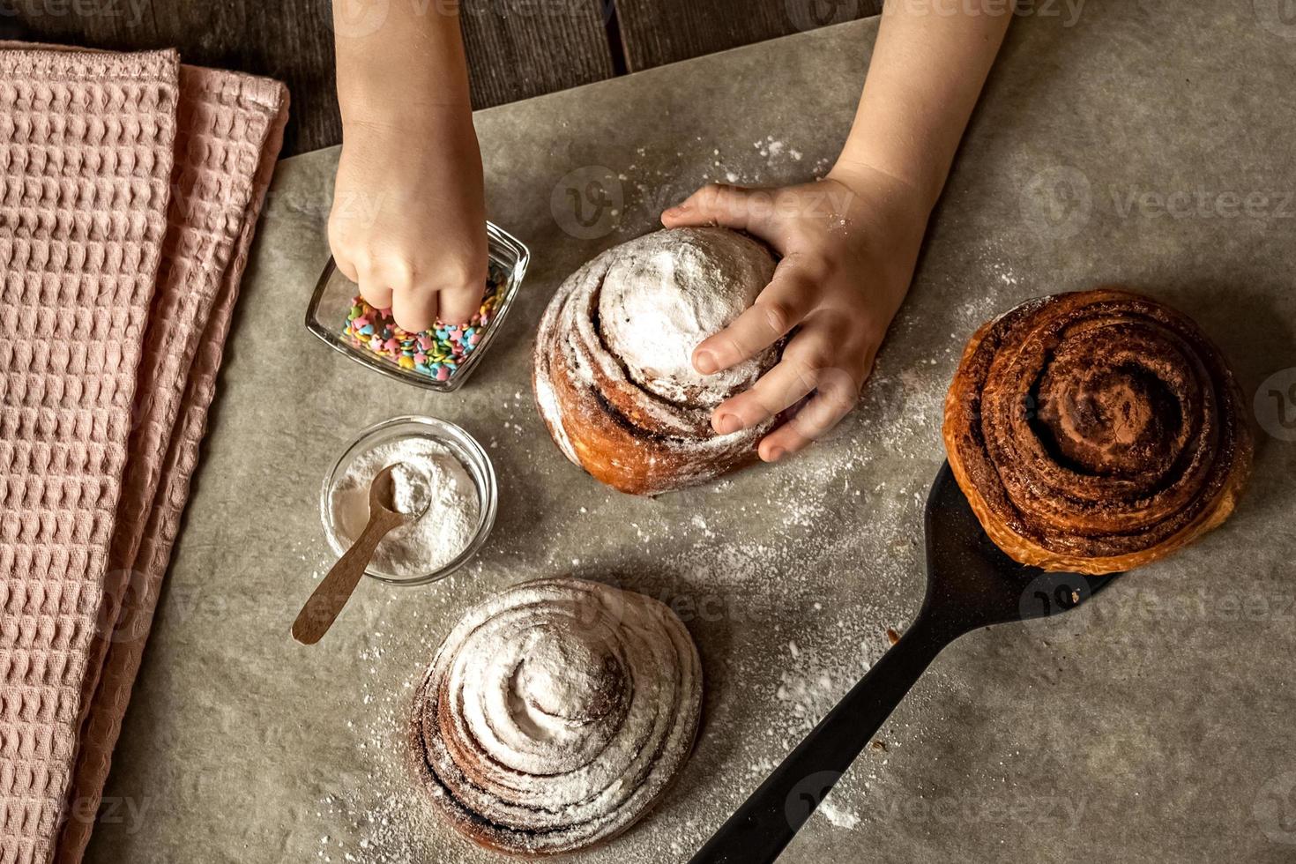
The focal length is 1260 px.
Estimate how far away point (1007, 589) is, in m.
0.46
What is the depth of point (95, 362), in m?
0.48
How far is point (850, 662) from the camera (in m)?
0.47
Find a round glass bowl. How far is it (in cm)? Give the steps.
Position in the image: (446, 441)
Endpoints: (320, 499), (494, 475)
Size in pixels = √((494 − 320)² + (499 − 475)²) = 176 px
Physical size ≈ 6.7 cm
Depth = focal length × physical size ÷ size in pixels = 1260 × 6.7 ÷ 176 = 48.0 cm
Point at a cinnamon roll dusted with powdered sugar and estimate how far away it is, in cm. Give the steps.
Position in the image: (554, 715)
Endpoints: (433, 798), (684, 629)
Size in pixels = √((684 − 433)² + (798 − 629)²) = 303 px
Physical size ≈ 10.6 cm
Depth = focal length × physical size ÷ size in pixels = 1260 × 10.6 ÷ 303 = 44.1 cm
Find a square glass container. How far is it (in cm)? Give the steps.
Position in the image: (345, 294)
Endpoints: (314, 333), (521, 284)
Size in pixels = √((521 − 314)² + (333 − 284)²) = 213 px
Physical size ≈ 8.1 cm
Depth = focal length × physical size ÷ size in pixels = 1260 × 8.1 ÷ 213 = 47.9 cm
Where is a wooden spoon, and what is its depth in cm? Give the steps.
Position in the image: (350, 563)
Endpoints: (302, 644), (399, 463)
Size in pixels = √((399 − 302)² + (644 − 463)²) = 205 px
Physical size ≈ 7.3 cm
Depth = focal length × physical size ÷ size in pixels = 1260 × 7.3 ÷ 205 = 44.9 cm
